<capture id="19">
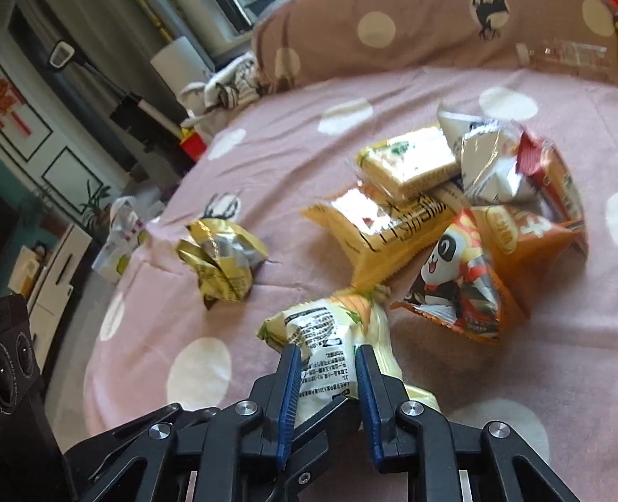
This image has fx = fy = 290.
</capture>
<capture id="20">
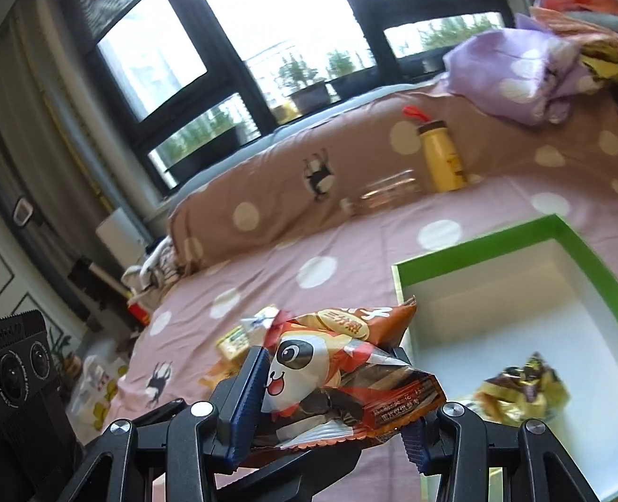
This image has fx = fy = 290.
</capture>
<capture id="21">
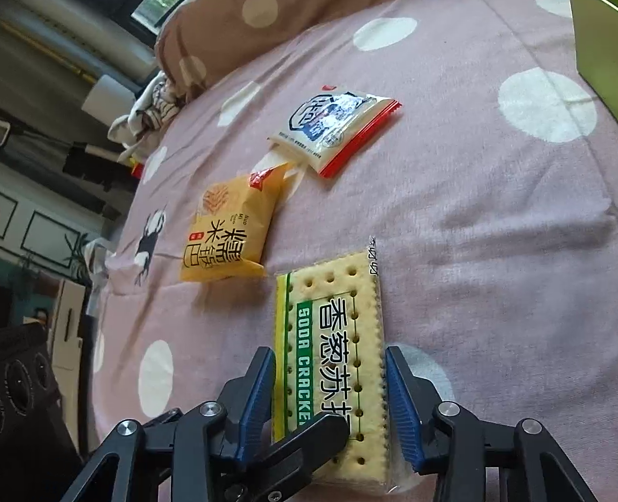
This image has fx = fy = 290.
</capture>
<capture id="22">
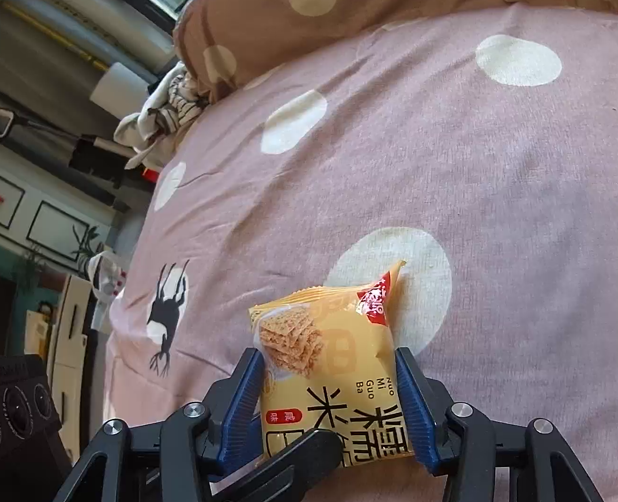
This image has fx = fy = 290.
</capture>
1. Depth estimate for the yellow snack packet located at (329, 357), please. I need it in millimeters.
Approx. 101 mm
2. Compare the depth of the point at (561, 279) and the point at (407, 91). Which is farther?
The point at (407, 91)
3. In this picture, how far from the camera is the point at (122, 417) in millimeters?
Approx. 225 mm
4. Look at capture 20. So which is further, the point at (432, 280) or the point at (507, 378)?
The point at (432, 280)
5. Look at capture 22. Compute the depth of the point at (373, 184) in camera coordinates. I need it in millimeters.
Approx. 163 mm
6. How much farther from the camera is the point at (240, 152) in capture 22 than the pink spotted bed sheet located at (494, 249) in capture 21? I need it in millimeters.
163 mm
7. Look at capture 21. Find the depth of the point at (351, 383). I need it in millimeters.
Approx. 107 mm
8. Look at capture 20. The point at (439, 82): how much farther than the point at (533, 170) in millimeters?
Approx. 92 mm
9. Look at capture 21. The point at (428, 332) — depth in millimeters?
Approx. 111 mm
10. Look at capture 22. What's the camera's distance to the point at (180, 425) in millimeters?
Approx. 66 mm
